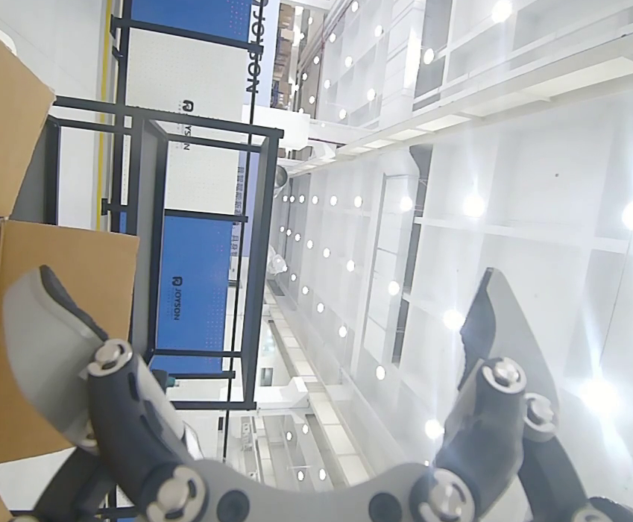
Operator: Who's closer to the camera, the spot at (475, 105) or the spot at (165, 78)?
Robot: The spot at (165, 78).
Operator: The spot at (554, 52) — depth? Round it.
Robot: Roughly 3.7 m from the viewpoint.
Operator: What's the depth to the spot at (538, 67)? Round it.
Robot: Somewhere near 3.7 m.
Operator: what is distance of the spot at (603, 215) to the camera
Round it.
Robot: 3.6 m or so.
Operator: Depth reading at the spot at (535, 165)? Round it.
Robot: 4.2 m from the camera.
